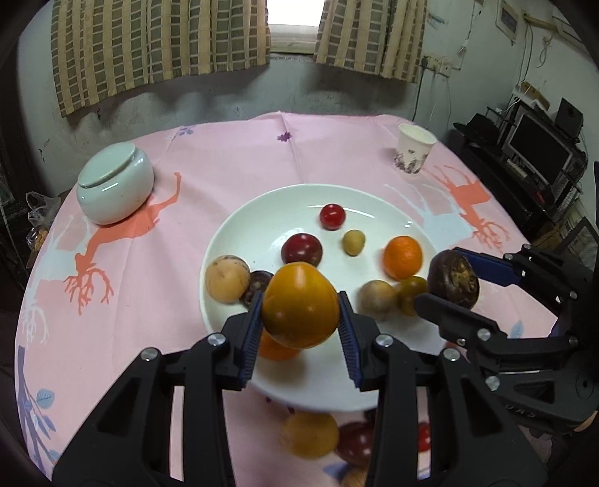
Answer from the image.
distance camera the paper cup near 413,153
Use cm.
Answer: 34.0 cm
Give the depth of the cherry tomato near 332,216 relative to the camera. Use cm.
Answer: 26.5 cm
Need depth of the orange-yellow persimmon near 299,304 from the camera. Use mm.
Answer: 94 mm
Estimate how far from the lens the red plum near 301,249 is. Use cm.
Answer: 21.6 cm
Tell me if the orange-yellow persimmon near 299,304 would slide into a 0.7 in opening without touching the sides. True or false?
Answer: false
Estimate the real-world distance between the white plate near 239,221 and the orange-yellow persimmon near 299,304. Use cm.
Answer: 17.4 cm
